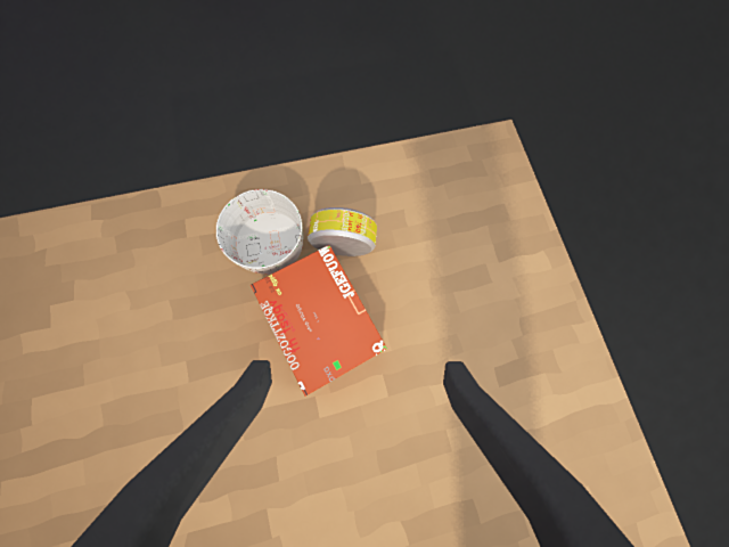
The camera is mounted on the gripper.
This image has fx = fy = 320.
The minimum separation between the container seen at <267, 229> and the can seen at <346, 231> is 0.7 cm.
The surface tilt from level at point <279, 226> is 0 deg.
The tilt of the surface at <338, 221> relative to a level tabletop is 5 deg.
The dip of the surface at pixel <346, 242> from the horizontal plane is 89 deg.
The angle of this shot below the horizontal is 76 deg.
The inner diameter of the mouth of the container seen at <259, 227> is 10.0 cm.
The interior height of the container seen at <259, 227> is 5.3 cm.
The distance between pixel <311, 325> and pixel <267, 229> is 16.1 cm.
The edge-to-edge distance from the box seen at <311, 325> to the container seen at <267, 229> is 0.8 cm.
